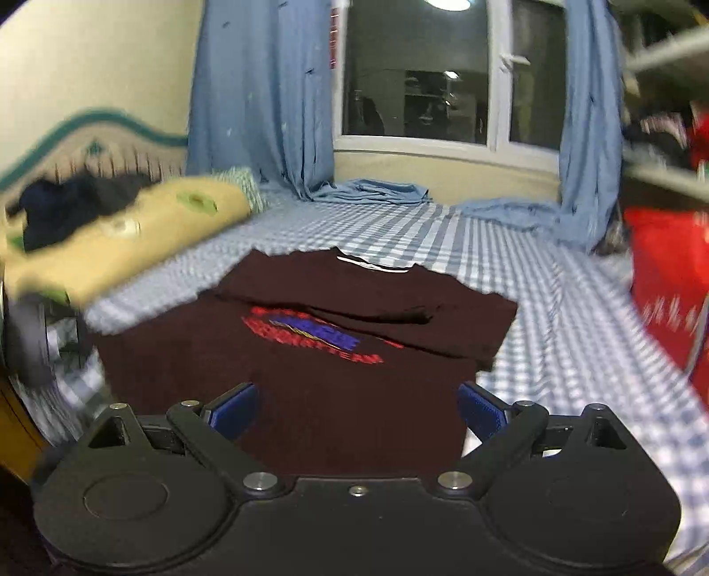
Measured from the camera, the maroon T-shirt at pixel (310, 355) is 44.9cm away.
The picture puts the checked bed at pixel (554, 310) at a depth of 60.4cm.
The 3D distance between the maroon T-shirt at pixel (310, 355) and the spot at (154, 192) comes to 98.6cm.
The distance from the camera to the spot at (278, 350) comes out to 45.2cm.
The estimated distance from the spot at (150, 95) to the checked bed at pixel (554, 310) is 204.5cm.
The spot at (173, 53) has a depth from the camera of 126.5cm.
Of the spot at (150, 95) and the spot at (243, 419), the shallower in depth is the spot at (243, 419).
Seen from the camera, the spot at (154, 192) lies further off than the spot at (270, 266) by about 24.2cm.
